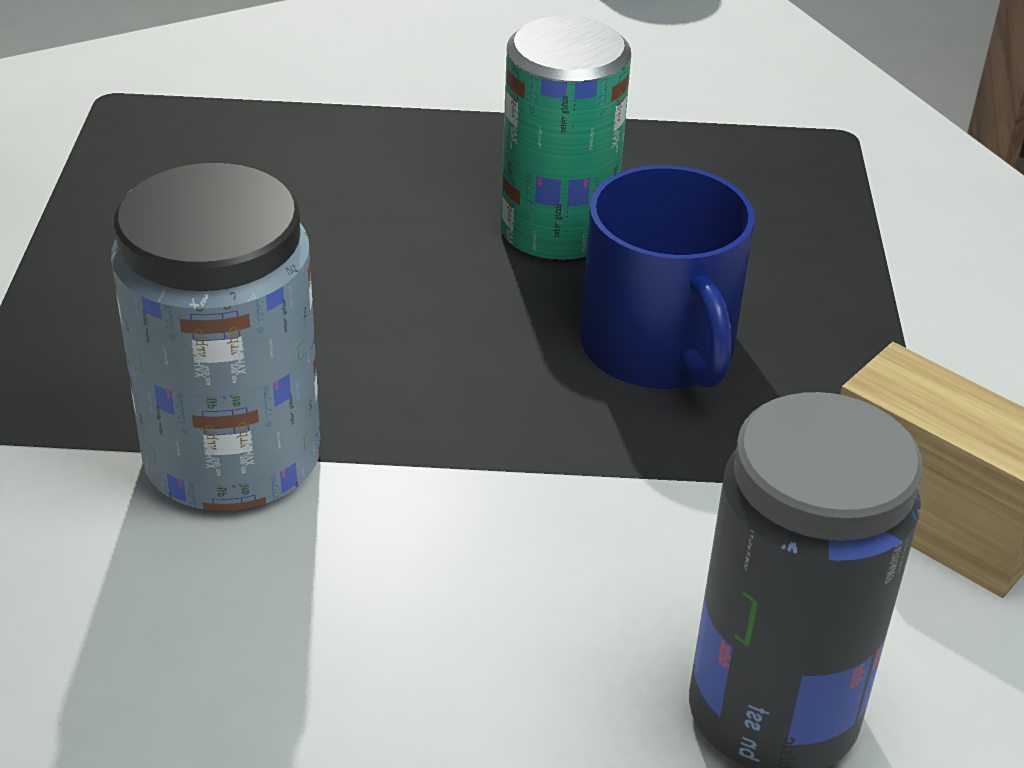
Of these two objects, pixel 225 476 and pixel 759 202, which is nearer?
pixel 225 476

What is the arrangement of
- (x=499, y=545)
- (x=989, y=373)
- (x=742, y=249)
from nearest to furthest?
1. (x=499, y=545)
2. (x=742, y=249)
3. (x=989, y=373)

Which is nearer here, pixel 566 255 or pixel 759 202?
pixel 566 255

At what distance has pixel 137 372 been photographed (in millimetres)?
718

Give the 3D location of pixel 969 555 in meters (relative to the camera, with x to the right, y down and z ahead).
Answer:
(0.206, 0.077, 0.735)

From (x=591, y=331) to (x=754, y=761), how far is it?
0.268 metres

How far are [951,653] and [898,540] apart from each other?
15.5cm

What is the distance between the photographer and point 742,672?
62.2 cm

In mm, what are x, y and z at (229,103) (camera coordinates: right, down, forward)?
(-179, -178, 1036)

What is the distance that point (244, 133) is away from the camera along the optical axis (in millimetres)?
1009

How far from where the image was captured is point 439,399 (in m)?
0.825

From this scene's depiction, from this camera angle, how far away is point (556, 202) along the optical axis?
0.887m

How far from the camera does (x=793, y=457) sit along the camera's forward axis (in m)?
0.580

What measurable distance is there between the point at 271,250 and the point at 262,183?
47 millimetres

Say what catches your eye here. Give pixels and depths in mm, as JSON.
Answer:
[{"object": "can", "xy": [560, 131], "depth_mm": 858}, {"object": "mug", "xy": [665, 294], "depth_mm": 798}]

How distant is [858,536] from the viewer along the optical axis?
1.862 ft

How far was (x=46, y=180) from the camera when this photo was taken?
3.162 ft

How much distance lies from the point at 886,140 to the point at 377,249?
0.339 meters
